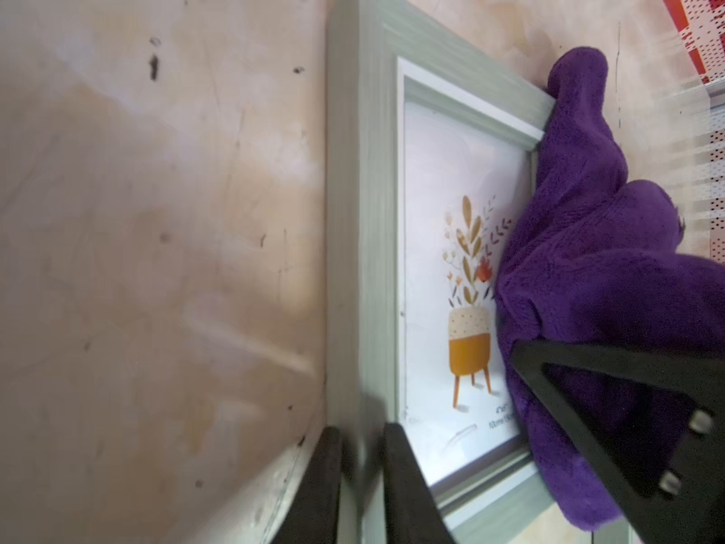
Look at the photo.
- is the spot at pixel [585, 203] nearer to camera compared to the spot at pixel [383, 315]
[A] Yes [B] No
- [B]
- Depth estimate for the cloth @ [601, 283], please.
[A] 11.6 cm [B] 6.1 cm
- [A]
- Along the viewing direction, how far away is the spot at pixel [642, 361]?
[A] 17.8 cm [B] 10.4 cm [C] 6.1 cm
- [B]
- Straight-line distance, the cloth @ [601, 283] to the spot at pixel [585, 203]?
[A] 4.4 cm [B] 2.0 cm
- [A]
- From where the camera sits, does the spot at pixel [433, 419] lie nearer than the spot at pixel [354, 428]?
[A] Yes [B] No
- [B]
- Any idea how far the spot at pixel [354, 428] is from the spot at pixel [642, 361]?
[A] 9.9 cm [B] 2.2 cm [C] 4.7 cm [D] 21.1 cm
- [A]
